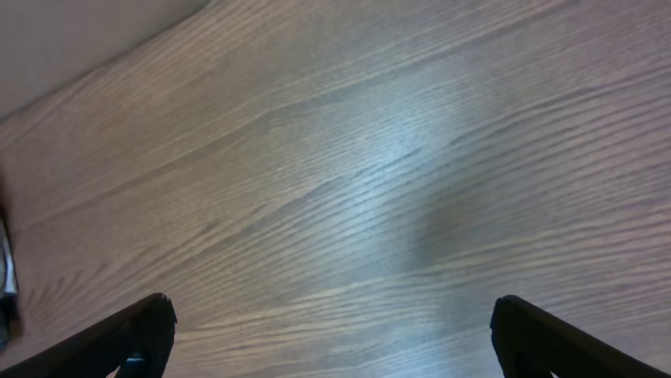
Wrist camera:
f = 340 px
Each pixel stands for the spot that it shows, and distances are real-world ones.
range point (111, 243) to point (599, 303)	58.8 cm.
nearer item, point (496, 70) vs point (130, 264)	Point (496, 70).
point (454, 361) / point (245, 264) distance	26.3 cm.
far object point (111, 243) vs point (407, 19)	Point (111, 243).
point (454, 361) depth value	36.5 cm.
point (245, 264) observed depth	42.2 cm.
